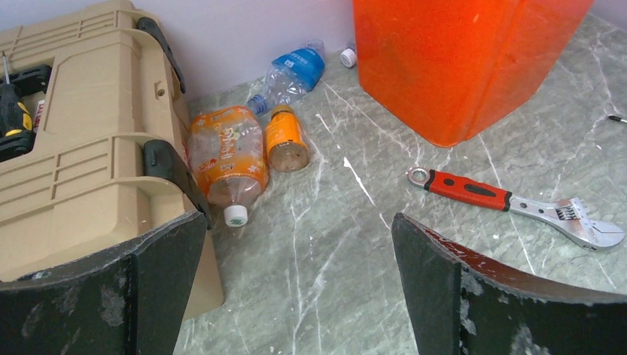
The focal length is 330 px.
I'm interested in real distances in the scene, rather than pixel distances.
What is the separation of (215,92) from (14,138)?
39.1 cm

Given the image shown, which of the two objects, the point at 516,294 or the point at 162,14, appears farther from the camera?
the point at 162,14

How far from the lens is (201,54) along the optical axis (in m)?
0.60

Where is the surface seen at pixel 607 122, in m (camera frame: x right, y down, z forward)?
(0.450, -0.084, 0.497)

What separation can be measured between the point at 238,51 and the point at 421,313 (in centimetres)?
60.9

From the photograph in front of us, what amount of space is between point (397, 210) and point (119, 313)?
0.41m

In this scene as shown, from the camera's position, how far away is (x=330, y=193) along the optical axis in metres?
0.48

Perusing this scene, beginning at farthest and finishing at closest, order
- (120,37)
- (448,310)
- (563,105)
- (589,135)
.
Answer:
1. (563,105)
2. (589,135)
3. (120,37)
4. (448,310)

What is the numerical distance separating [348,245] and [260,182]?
0.15 m

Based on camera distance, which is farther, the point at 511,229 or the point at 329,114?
the point at 329,114

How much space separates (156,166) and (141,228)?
61 mm

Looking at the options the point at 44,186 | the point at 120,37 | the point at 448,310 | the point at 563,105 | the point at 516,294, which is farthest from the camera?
the point at 563,105

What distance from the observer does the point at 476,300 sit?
2.94 inches

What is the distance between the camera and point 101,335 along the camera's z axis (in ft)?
0.25

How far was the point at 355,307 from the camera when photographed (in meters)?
0.38

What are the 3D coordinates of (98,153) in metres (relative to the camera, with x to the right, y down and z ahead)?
(-0.185, -0.021, 0.276)

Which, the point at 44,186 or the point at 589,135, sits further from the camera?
the point at 589,135

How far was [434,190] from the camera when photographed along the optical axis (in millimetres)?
455

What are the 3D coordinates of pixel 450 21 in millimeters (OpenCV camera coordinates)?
(151, -172, 358)

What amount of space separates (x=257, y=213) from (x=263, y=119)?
0.17 meters

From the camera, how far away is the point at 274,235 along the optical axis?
45.3 cm

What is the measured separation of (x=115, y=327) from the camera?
0.08 metres

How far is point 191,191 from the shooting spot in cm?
31.9
